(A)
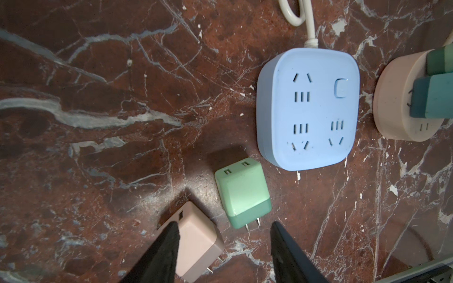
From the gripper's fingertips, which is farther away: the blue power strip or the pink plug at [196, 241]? The blue power strip.
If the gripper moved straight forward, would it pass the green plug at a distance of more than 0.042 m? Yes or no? No.
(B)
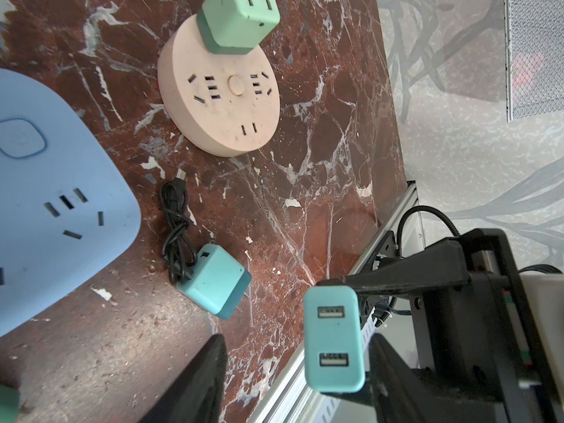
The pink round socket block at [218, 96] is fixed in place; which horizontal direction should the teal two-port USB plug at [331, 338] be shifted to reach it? Left.
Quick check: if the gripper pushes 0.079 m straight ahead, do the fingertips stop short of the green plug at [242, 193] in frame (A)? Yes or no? No.
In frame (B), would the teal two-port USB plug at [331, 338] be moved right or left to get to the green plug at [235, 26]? Left.
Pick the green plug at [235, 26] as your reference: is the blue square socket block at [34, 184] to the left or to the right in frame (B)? Left.
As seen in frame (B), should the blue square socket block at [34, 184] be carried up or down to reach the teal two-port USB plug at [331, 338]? Down.
